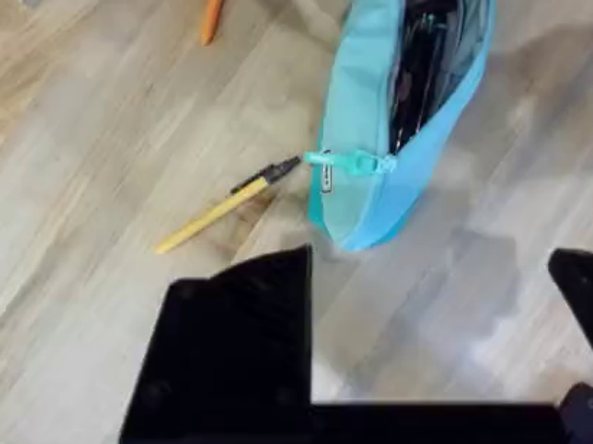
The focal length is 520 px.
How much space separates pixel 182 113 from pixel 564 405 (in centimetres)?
39.8

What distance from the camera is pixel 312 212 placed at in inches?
16.98

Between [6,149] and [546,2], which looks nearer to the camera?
[546,2]

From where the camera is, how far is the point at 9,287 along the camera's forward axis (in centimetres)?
46.9

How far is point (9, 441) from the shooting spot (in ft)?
1.519

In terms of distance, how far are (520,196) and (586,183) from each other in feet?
0.178

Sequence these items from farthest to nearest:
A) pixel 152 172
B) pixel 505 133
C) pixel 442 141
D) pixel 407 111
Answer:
pixel 152 172
pixel 505 133
pixel 407 111
pixel 442 141

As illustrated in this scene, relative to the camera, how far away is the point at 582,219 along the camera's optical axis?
423 mm

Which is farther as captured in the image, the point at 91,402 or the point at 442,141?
the point at 91,402

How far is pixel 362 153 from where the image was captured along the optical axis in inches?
14.12

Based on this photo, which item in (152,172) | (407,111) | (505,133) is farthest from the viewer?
(152,172)

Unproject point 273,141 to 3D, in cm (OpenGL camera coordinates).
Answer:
(-2.0, 6.9, -45.0)

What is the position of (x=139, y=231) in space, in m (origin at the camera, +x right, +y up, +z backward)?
(-0.136, -0.008, -0.459)

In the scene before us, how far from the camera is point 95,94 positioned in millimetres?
468

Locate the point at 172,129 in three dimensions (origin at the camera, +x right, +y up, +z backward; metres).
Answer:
(-0.107, 0.081, -0.460)

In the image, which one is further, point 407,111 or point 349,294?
point 349,294

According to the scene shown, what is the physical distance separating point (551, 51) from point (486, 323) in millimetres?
233

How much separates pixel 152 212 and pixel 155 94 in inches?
4.07

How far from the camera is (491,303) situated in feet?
1.402

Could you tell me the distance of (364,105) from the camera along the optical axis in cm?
36.7

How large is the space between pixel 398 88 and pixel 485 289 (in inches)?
7.00

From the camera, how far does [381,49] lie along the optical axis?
369mm

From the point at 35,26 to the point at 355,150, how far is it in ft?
1.051
